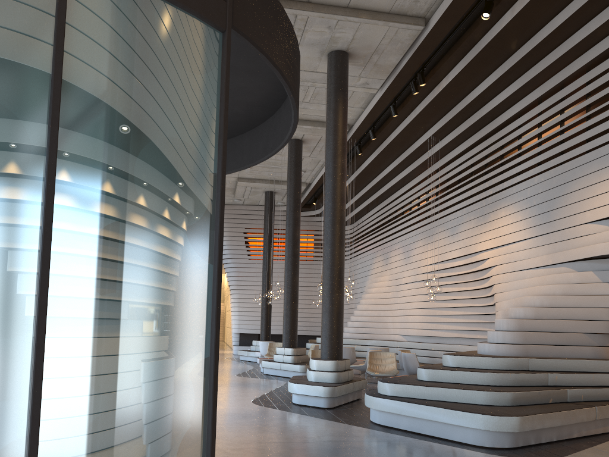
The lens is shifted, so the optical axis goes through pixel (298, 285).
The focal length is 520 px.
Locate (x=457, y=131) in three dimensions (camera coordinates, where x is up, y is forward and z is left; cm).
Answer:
(330, 1123, -340)

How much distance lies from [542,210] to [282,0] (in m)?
5.35

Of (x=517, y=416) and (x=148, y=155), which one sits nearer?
(x=148, y=155)

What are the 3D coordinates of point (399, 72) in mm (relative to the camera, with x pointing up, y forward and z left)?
(3910, 9660, -1860)

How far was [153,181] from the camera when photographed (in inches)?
71.0

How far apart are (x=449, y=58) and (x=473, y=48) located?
483 millimetres

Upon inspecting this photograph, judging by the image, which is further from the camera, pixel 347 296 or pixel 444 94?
pixel 347 296

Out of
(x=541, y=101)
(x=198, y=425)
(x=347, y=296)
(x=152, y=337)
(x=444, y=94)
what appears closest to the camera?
(x=152, y=337)

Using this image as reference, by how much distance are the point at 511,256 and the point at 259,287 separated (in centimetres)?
1320

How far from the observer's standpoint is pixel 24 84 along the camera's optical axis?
158 cm

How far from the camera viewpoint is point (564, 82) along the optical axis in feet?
27.4

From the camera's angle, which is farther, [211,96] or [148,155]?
[211,96]

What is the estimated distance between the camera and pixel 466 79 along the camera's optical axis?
947 centimetres

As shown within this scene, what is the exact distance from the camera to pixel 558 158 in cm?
844

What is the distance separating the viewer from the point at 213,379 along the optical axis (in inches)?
76.5

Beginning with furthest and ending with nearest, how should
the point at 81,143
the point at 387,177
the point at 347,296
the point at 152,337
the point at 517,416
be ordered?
1. the point at 387,177
2. the point at 347,296
3. the point at 517,416
4. the point at 152,337
5. the point at 81,143

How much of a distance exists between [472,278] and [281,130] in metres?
8.94

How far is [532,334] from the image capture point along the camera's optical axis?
7.34 metres

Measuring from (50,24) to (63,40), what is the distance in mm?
66

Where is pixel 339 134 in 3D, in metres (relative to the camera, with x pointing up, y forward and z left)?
(2.56, 8.93, -0.71)

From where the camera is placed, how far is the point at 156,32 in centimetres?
183

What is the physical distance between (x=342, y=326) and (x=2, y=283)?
24.4ft

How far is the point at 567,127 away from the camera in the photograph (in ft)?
27.4
